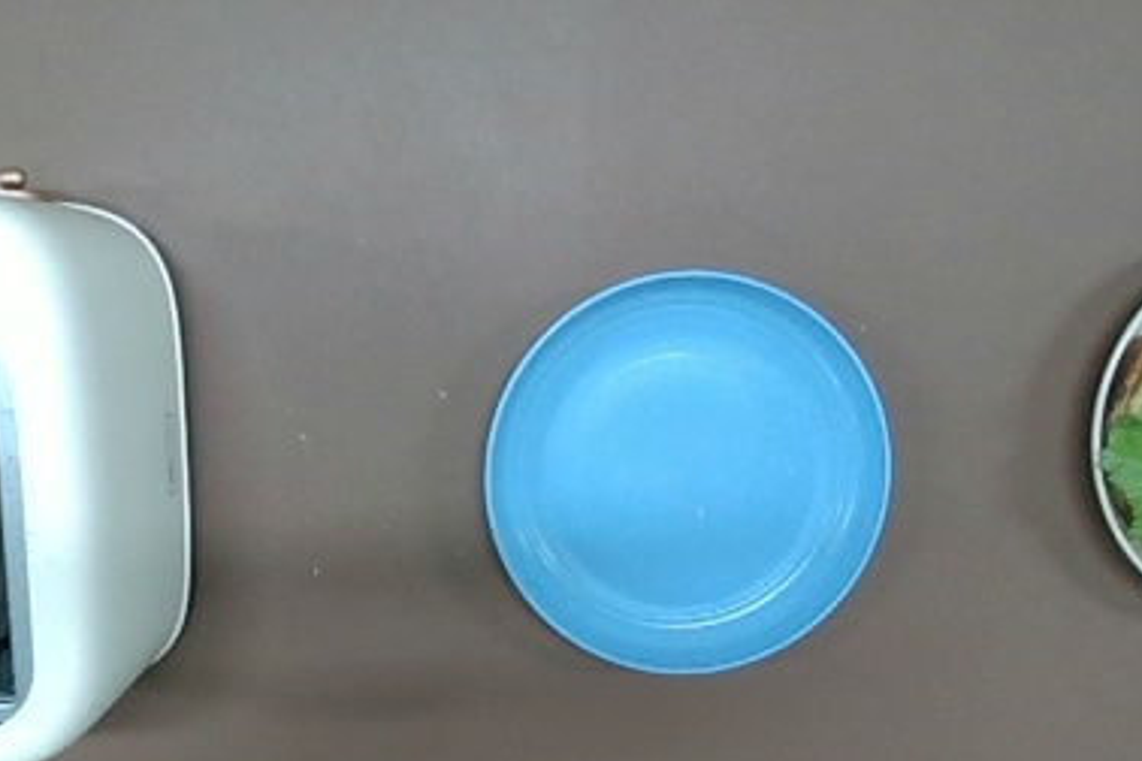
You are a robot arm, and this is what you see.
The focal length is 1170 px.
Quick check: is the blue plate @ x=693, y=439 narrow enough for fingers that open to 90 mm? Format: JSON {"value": false}
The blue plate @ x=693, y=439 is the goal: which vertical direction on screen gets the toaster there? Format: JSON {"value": "down"}
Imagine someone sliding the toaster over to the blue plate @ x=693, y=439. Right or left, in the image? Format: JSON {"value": "right"}
